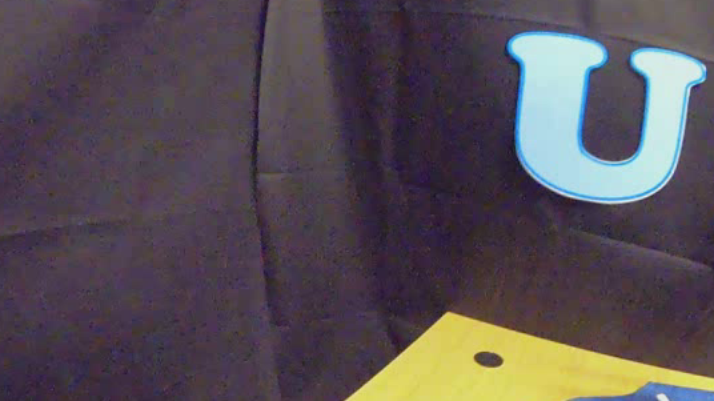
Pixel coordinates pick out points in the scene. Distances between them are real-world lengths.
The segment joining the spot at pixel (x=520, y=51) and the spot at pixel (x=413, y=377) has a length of 61 centimeters.
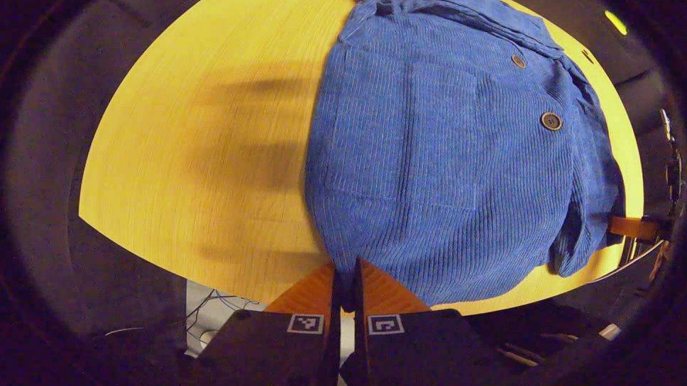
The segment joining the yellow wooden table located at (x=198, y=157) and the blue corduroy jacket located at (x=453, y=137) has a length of 21 centimeters.
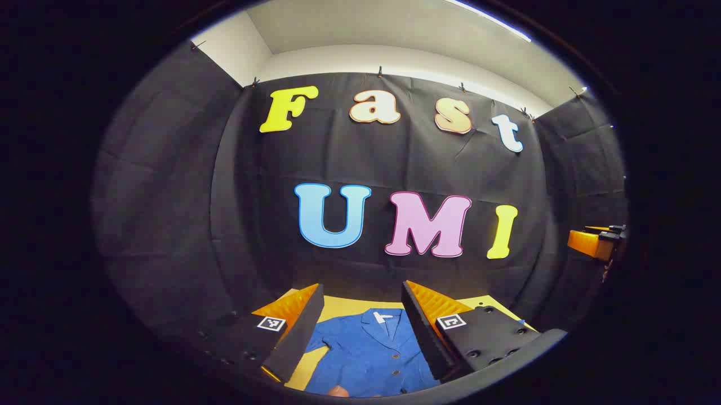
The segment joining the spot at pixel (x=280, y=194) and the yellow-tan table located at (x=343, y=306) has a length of 65 centimeters.
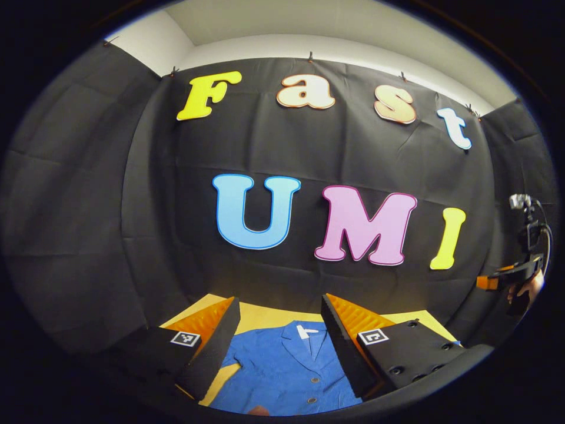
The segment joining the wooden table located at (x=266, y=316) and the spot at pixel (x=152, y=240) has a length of 63 centimeters.
